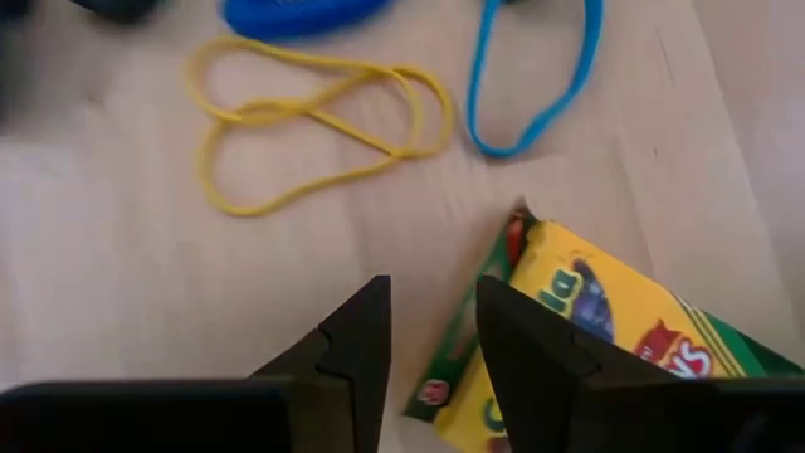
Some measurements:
Query: If I wanted my jaws lined up with the yellow crayon box seen at column 627, row 308, how far would I slide sideways? [centimetres] Format: JSON Use signs: + is right.
Result: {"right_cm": 5.6}
Query: how much further does the gripper need to advance to be level with the yellow crayon box seen at column 627, row 308
[centimetres] Format: JSON
Result: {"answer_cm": 0.8}
